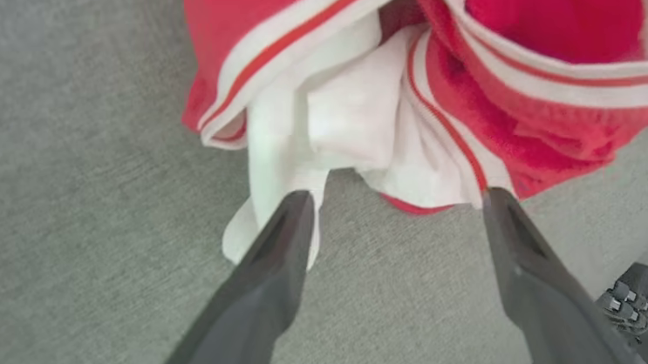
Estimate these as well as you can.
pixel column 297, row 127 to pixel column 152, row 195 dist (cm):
6
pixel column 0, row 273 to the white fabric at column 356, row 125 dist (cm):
12
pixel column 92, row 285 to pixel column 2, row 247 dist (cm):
3
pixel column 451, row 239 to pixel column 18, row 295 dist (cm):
16
